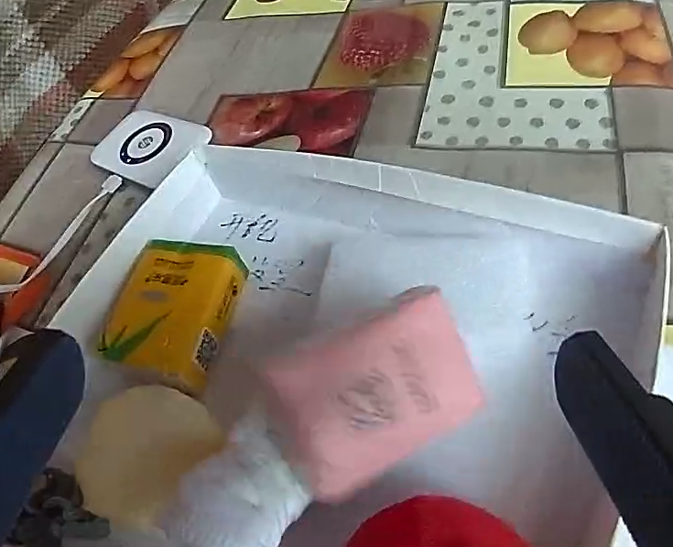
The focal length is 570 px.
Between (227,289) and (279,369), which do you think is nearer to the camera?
(279,369)

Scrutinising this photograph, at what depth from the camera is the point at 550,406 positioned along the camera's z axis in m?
0.214

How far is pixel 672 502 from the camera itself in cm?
6.8

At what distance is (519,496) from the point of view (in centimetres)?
19.7

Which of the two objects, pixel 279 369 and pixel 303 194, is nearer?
pixel 279 369

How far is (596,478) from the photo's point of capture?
19.0 centimetres

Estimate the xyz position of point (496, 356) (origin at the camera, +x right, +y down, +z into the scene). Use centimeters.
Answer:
(6.8, 3.7, 23.3)

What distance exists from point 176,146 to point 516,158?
0.218m

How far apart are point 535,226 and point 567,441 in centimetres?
9.2

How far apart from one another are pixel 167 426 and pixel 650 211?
24.8cm

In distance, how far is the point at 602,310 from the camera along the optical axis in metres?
0.228

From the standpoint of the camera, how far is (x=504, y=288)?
0.819 ft

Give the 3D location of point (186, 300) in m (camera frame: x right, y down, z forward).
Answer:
(-0.070, 0.014, 0.258)

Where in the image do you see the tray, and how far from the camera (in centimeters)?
(656,266), 20.4 centimeters

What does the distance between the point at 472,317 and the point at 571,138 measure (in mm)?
128

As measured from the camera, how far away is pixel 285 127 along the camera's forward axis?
1.191 feet

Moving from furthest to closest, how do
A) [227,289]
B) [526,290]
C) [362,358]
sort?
[227,289] > [526,290] > [362,358]

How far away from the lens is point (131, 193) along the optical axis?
0.371m
